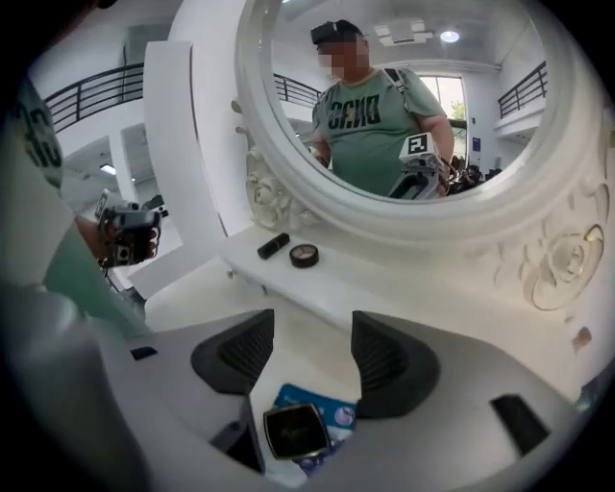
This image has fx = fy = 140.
* **depth reading for pixel (270, 122):** 212 mm.
* **pixel (304, 155) range from camera:** 231 mm.
* **nearest to cam (pixel (294, 327)|pixel (263, 194)):** Pixel (294, 327).
* **distance from camera to pixel (253, 240):** 339 mm.
* **depth reading for pixel (404, 209):** 156 mm.
* **Euclidean pixel (263, 194)–pixel (270, 122):** 140 mm.
* **pixel (293, 201) depth:** 273 mm.
* **pixel (294, 327) / pixel (253, 240) distance:** 217 mm.
